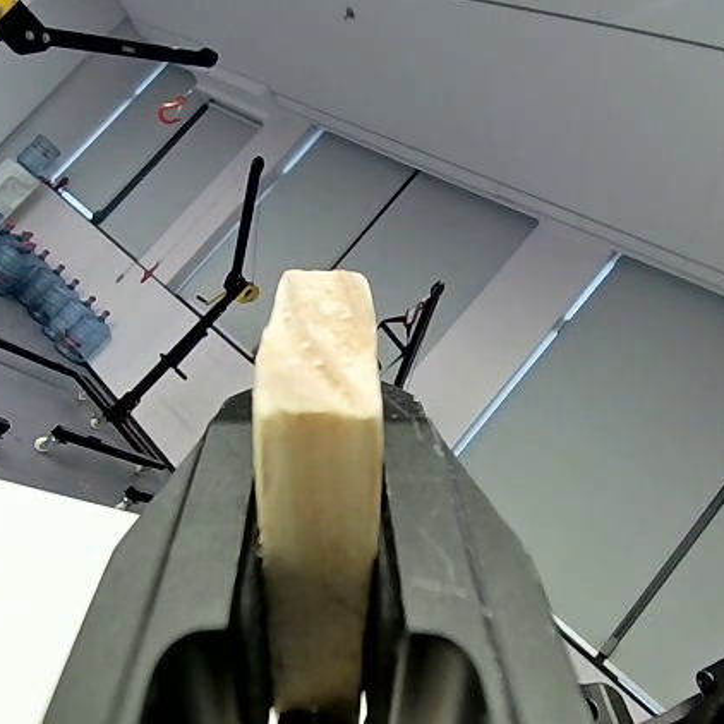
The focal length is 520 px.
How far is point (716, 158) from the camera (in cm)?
194.7
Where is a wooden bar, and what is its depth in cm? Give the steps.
Position in the image: (318, 398)
Edge pixels: (254, 491), (380, 491)
Apparent size = 380 − 254 = 126 px
Actual size ≈ 1.4 cm
Depth = focal length × actual size ÷ apparent size = 520 × 1.4 ÷ 126 = 5.8 cm
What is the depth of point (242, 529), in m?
0.060
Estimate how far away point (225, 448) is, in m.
0.070
